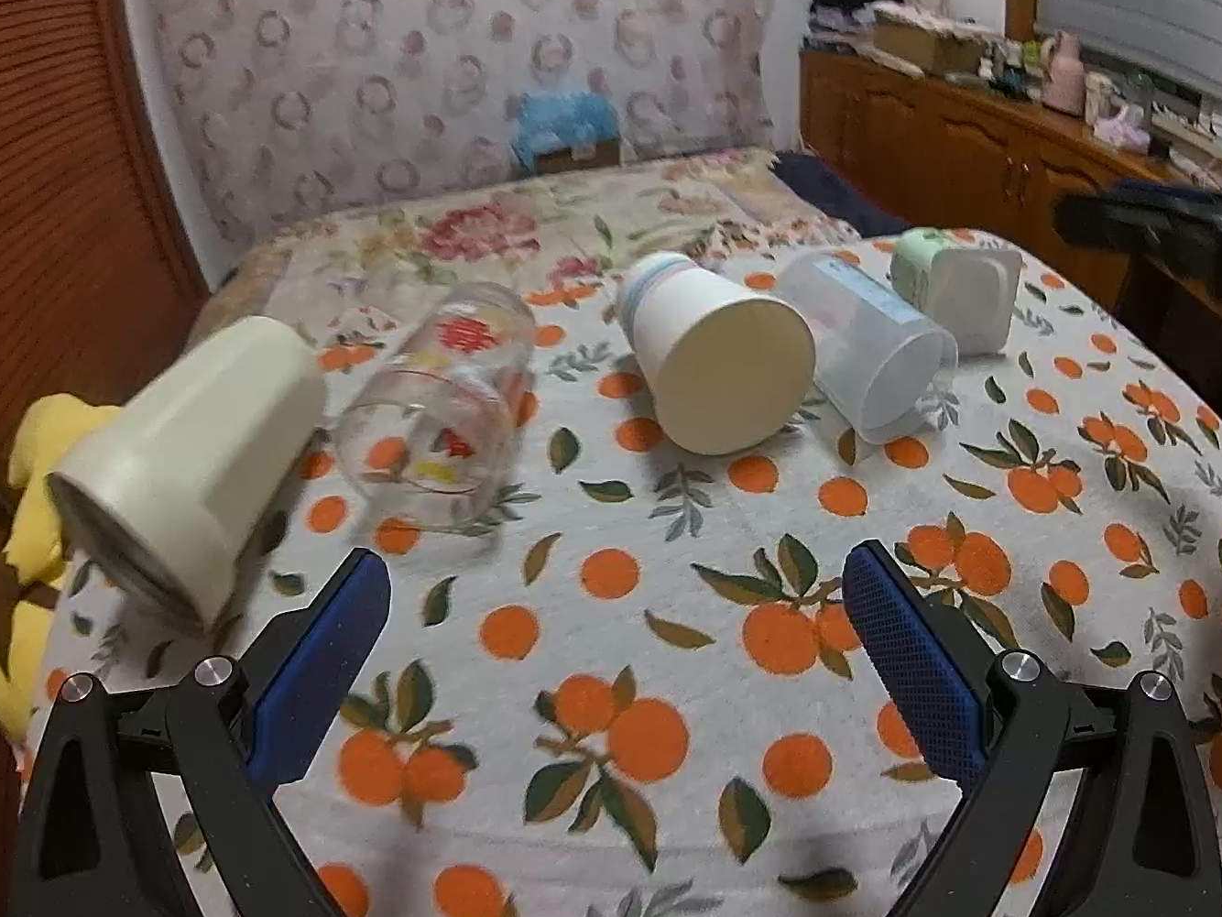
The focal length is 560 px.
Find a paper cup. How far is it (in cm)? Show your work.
Pixel: (715, 365)
Edges: (668, 438), (740, 285)
Span in the image = √((740 − 668)² + (438 − 285)²) = 169 px
Real span ≈ 6.6 cm
Distance from the camera = focal length × real span ÷ span in the image = 560 × 6.6 ÷ 169 = 21.9 cm
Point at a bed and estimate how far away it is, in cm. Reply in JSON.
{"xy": [1077, 594], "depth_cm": 15.5}
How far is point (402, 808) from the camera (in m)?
0.13
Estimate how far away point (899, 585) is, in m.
0.09
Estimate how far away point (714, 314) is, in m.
0.20
